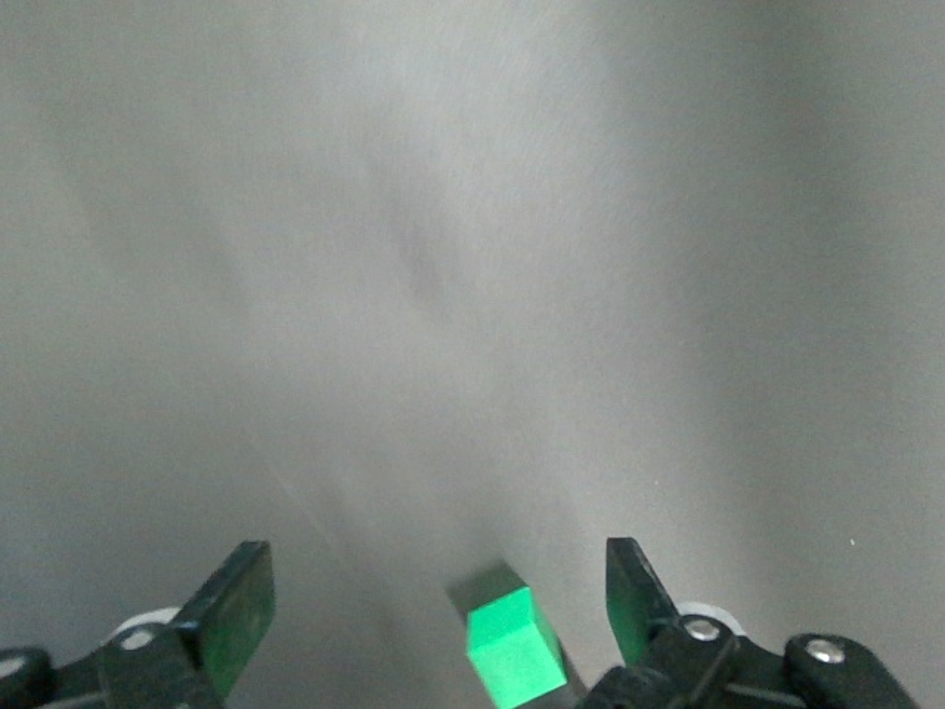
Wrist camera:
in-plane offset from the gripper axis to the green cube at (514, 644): 2.8 centimetres to the right, 8.1 centimetres down
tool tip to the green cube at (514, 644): 13.1 centimetres
